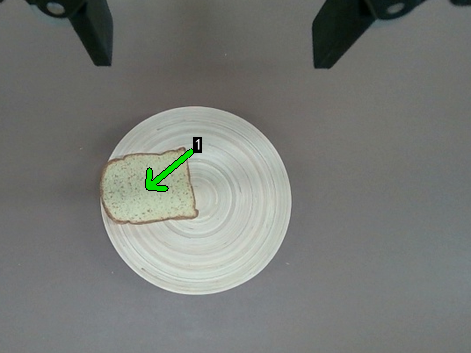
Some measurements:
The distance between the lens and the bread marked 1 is 20.6 inches.
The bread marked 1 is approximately 5.5 inches in width.
